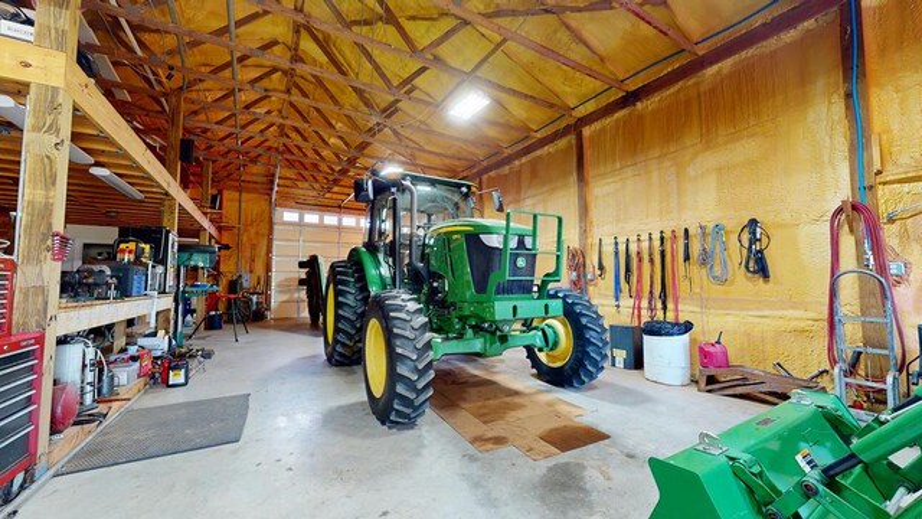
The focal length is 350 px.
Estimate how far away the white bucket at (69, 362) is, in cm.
234.6
